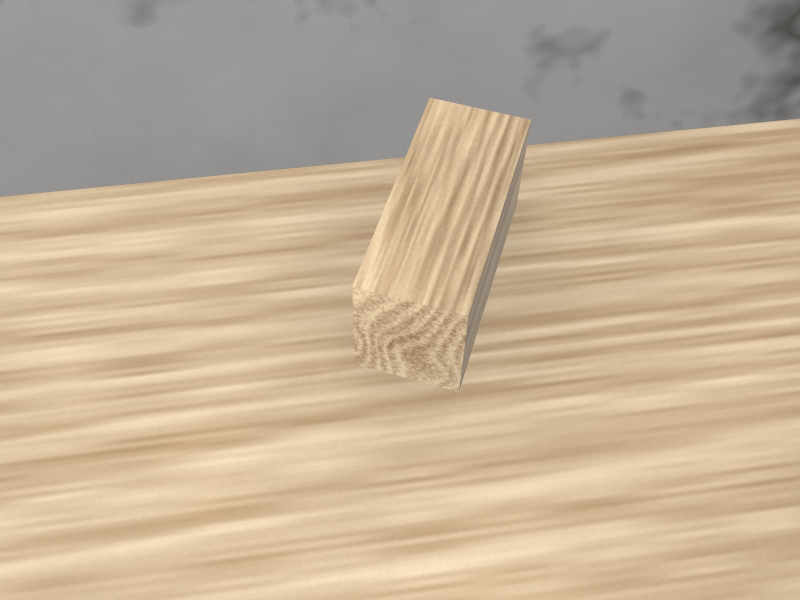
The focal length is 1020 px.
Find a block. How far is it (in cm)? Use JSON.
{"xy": [439, 244], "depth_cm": 20.7}
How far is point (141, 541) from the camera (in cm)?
19.8
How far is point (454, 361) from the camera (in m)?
0.21
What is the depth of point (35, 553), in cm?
19.6
